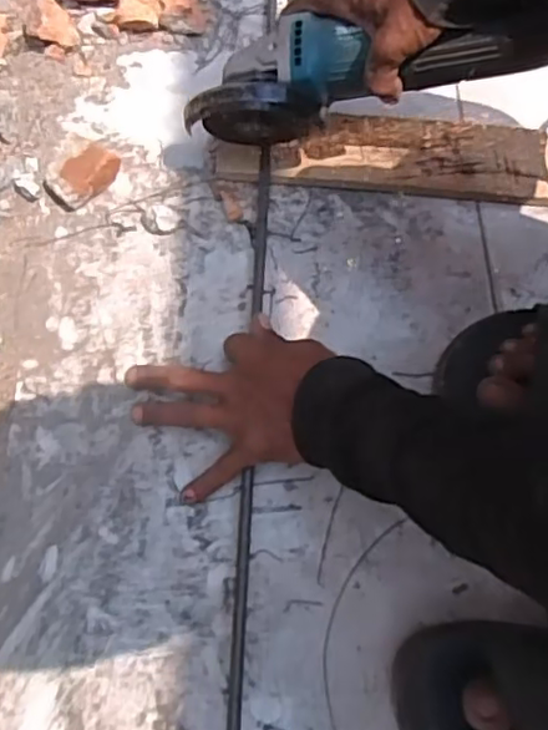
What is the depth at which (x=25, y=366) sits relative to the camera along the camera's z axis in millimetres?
547

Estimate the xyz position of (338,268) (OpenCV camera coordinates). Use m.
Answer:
(0.050, -0.082, 0.596)

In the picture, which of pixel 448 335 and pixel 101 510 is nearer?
pixel 101 510

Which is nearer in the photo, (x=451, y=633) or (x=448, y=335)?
(x=451, y=633)

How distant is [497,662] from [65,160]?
0.470 metres

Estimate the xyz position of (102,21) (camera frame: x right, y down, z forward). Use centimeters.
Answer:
(-15.8, -31.9, 63.8)

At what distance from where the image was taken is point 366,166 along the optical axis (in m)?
0.616

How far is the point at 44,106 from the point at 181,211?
0.159 m

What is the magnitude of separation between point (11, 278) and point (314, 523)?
0.297 metres

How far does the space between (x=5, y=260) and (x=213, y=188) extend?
18.0cm

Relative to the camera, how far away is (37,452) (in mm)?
529

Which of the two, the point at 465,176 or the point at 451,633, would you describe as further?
the point at 465,176

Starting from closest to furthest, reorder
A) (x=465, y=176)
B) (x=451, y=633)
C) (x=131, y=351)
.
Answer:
(x=451, y=633) → (x=131, y=351) → (x=465, y=176)

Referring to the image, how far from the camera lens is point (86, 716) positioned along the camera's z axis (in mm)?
485

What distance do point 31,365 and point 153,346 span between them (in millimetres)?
93

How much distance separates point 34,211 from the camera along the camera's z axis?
589mm

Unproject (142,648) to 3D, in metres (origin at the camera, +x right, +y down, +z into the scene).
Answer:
(-0.088, 0.181, 0.500)

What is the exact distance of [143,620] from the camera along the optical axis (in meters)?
0.505

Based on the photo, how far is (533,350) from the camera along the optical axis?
0.562 metres

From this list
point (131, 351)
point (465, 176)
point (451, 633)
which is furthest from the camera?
point (465, 176)

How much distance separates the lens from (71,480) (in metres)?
0.526

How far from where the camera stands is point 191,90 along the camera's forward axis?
0.639m

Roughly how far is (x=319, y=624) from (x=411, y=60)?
0.393 meters
